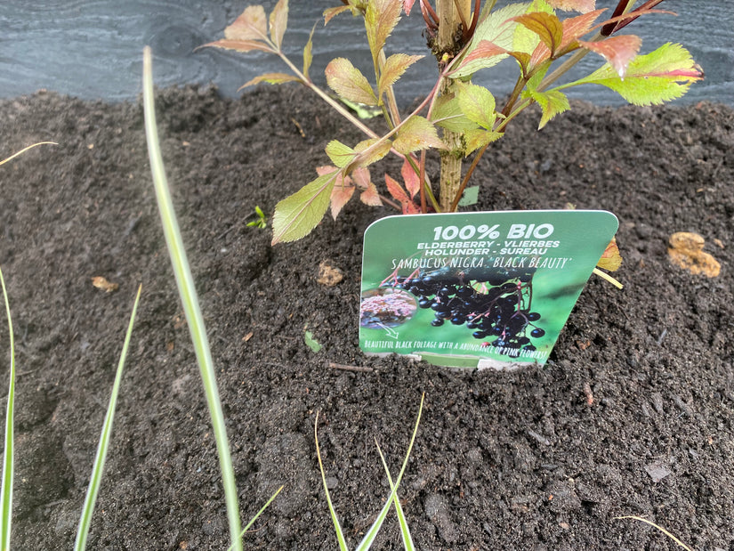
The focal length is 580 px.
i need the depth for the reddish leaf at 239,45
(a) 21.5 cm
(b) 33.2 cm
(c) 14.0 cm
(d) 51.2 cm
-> (b)
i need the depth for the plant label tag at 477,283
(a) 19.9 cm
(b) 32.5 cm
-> (b)
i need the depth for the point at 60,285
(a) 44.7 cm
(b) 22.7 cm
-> (a)
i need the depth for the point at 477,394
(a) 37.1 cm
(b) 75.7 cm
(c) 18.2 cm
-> (a)
